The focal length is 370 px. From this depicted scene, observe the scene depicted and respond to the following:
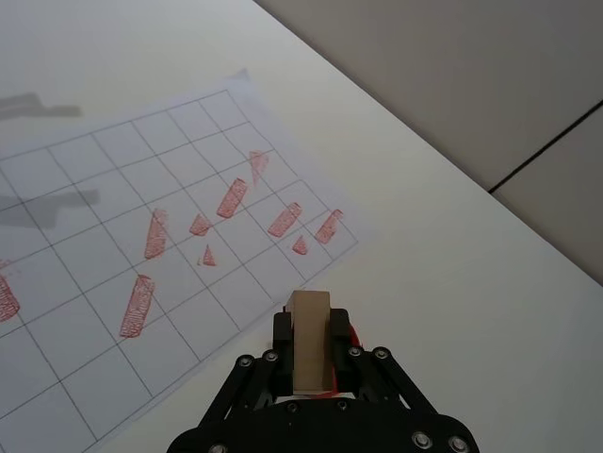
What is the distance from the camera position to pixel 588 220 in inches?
14.14

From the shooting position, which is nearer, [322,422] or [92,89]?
[322,422]

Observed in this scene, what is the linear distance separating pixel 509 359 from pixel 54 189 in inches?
14.45

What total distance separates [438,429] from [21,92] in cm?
34.4

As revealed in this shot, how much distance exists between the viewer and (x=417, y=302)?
0.985ft

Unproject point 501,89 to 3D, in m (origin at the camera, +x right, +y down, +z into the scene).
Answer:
(0.189, -0.129, 0.344)

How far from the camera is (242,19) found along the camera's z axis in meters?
0.39

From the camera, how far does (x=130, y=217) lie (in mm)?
260

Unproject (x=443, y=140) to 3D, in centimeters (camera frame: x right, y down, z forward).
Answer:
(15.7, -9.5, 40.5)

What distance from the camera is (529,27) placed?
30.7 cm

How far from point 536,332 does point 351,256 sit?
17.6 centimetres

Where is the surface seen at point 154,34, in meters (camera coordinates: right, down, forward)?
(-0.136, -0.179, 0.343)

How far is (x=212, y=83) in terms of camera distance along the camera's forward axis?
338mm

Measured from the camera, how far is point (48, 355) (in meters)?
0.21

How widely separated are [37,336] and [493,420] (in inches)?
12.32

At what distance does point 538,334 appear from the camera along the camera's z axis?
31.7 cm

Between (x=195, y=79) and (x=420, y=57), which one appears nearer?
(x=195, y=79)

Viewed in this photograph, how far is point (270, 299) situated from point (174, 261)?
7.2cm

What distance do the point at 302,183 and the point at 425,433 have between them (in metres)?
0.24

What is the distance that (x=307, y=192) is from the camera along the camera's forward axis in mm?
317

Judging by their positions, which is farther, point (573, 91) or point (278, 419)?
point (573, 91)

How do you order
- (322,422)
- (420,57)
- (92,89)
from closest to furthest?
(322,422) < (92,89) < (420,57)

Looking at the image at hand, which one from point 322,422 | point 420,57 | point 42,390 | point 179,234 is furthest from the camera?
point 420,57
